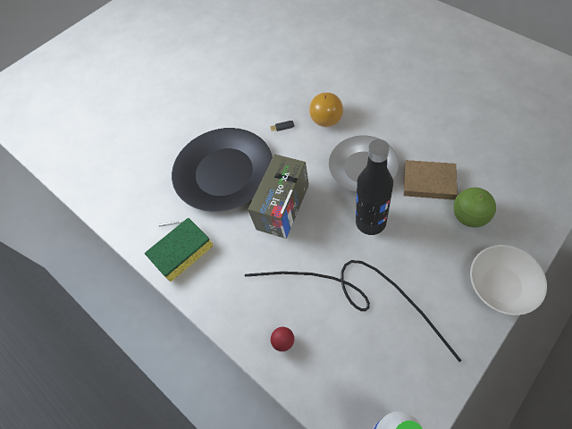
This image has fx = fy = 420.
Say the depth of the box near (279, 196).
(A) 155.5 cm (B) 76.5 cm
(B)
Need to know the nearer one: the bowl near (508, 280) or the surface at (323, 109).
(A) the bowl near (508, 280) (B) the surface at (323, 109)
(A)
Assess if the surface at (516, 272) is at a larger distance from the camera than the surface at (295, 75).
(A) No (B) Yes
(A)
